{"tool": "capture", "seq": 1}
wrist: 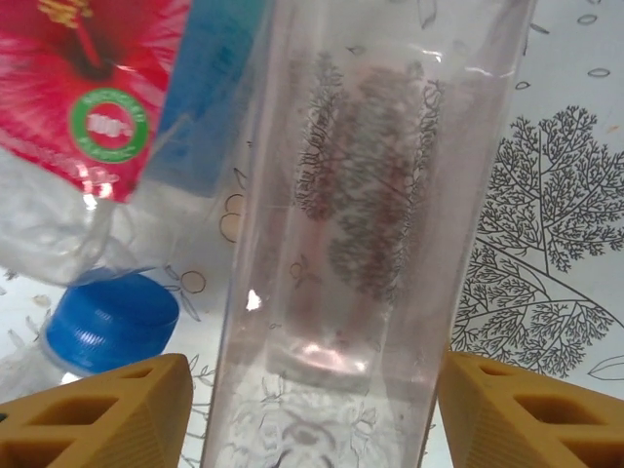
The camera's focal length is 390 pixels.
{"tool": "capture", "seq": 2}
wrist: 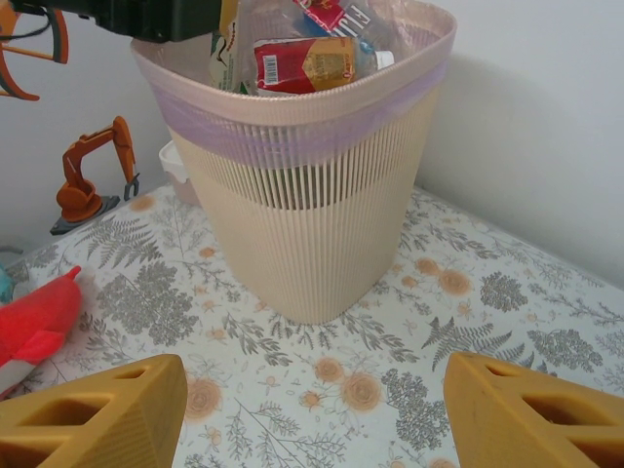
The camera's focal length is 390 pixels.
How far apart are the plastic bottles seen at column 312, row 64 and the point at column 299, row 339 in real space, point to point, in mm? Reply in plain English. It comes to 299 mm.
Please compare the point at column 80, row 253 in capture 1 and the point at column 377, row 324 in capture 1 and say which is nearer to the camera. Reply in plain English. The point at column 80, row 253 in capture 1 is the nearer one.
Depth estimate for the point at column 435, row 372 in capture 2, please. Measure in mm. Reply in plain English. The point at column 435, row 372 in capture 2 sits about 419 mm away.
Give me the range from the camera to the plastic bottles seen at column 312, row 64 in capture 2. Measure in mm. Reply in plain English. Roughly 335 mm from the viewpoint.
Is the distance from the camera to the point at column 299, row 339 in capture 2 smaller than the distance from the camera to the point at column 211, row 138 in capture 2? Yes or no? No.
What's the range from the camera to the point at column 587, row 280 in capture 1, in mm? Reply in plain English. Its depth is about 119 mm.
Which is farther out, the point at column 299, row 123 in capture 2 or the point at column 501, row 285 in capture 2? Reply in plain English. The point at column 501, row 285 in capture 2 lies farther out.
